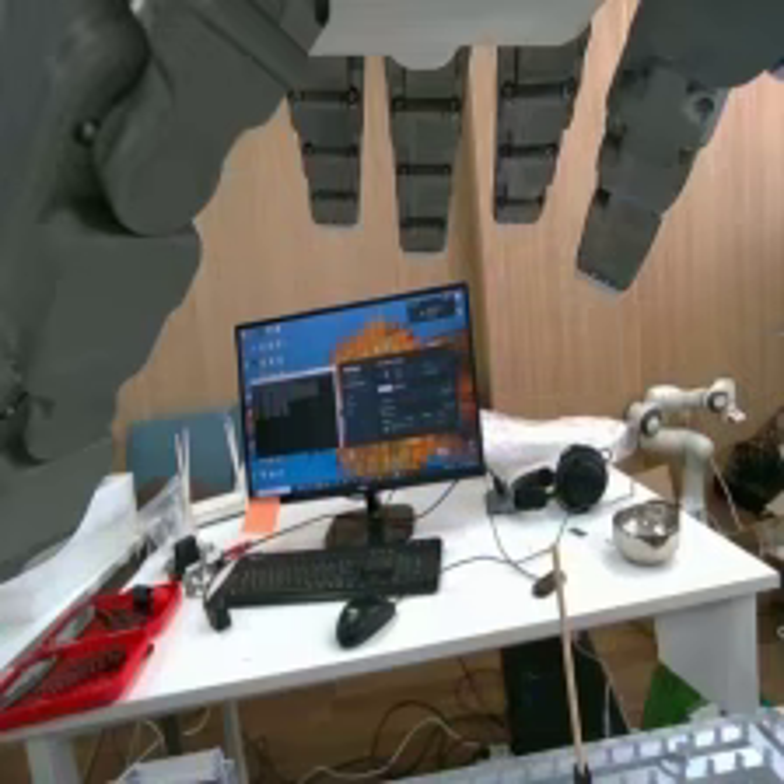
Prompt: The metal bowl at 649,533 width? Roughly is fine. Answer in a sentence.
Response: The estimated width of the metal bowl at 649,533 is 4 inches.

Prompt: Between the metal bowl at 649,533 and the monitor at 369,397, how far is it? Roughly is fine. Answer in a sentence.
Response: The real-world distance between the monitor at 369,397 and the metal bowl at 649,533 is approximately 23 inches.

